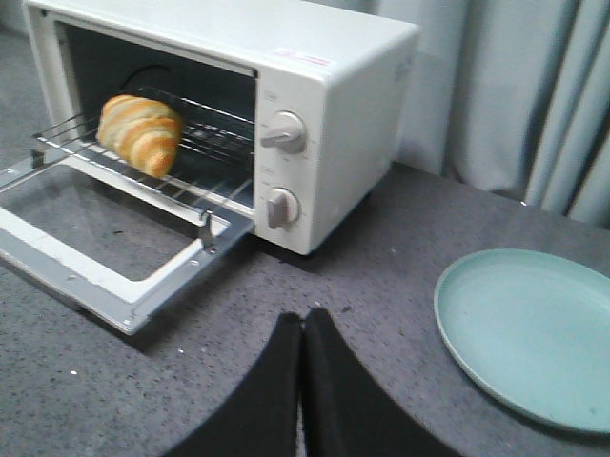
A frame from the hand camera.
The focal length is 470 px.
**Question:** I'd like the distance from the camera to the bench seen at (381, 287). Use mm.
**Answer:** ~477 mm

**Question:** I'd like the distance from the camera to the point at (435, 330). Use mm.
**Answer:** ~433 mm

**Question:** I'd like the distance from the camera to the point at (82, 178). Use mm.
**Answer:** ~601 mm

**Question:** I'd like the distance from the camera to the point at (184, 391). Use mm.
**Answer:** ~366 mm

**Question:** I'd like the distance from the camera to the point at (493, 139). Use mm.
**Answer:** ~628 mm

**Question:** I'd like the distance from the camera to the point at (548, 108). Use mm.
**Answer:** ~575 mm

